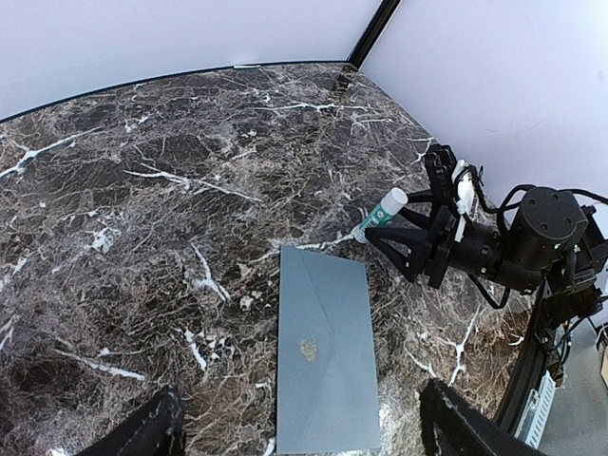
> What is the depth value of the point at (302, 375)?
~28.8 centimetres
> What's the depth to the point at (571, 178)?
~55.2 centimetres
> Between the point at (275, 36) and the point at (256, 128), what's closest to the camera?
the point at (256, 128)
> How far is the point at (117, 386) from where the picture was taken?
~22.3 centimetres
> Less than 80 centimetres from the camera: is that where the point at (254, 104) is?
yes
